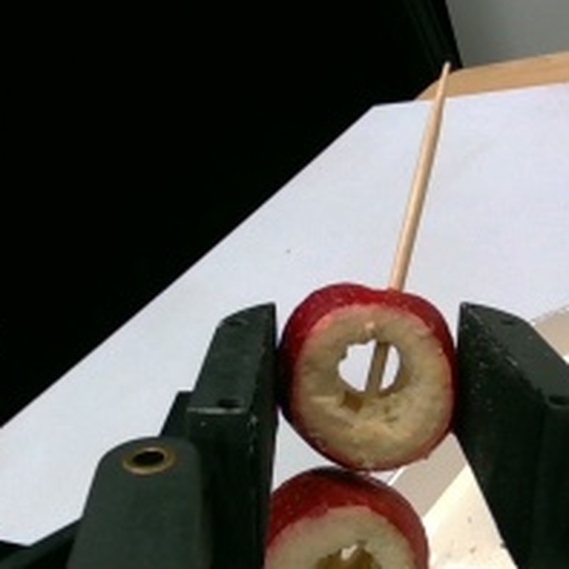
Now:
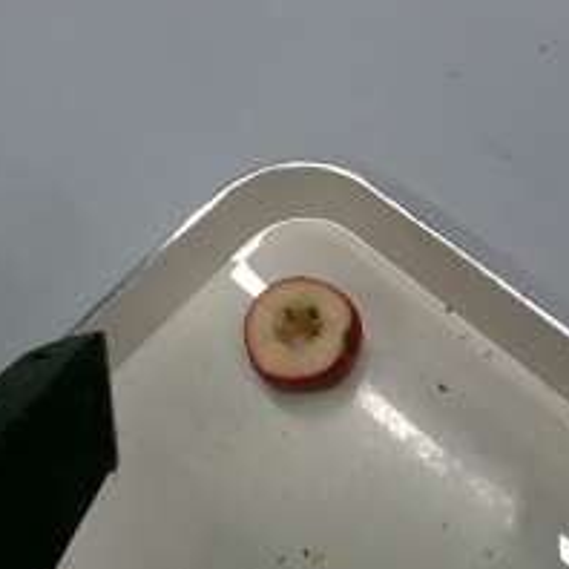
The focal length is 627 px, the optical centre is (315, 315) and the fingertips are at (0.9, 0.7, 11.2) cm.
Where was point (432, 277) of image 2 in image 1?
out of view
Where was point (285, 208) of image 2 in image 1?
[565, 345]
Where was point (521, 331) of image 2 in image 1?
out of view
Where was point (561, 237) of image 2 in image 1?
out of view
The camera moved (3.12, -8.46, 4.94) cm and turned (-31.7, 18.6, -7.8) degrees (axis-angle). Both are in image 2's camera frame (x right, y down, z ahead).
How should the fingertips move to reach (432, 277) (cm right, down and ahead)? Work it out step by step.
Same point in image 1: out of view, so can't triangulate
Estimated depth ≈ 16.6 cm
Right of the camera = (x - centre x) * depth / focal length = (432 - 315) * 16.6 / 627 = 3.1 cm
Down from the camera = (y - centre y) * depth / focal length = (277 - 315) * 16.6 / 627 = -1.0 cm
From the fingertips = (right, down, depth) - fingertips = (3.1, -1.0, 16.6) - (0.9, 0.7, 11.2) = (2.2, -1.7, 5.4) cm
Between the fingers? no
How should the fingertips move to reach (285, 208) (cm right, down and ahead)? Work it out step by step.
Same point in image 1: (565, 345)
Lens distortion: small
Corrected for the turn = (565, 345) rotated by (31.7, -18.6, 7.8) degrees = (380, 2)
Shift in y = 2 - 208 = -206 px
Pixels from centre = 2 - 315 = -313 px
Depth = (focal length * move down - pixels from centre * move ahead) / shift = (627 * (-8.46) - (-313) * 4.94) / (-206) = (-5304.42 - (-1546.22)) / (-206) = -3758.2 / (-206) = 18.2 cm
Right of the camera = (x - centre x) * depth / focal length = (285 - 315) * 18.2 / 627 = -0.9 cm
Down from the camera = (y - centre y) * depth / focal length = (208 - 315) * 18.2 / 627 = -3.1 cm
From the fingertips = (right, down, depth) - fingertips = (-0.9, -3.1, 18.2) - (0.9, 0.7, 11.2) = (-1.8, -3.8, 7.0) cm
Between the fingers? no
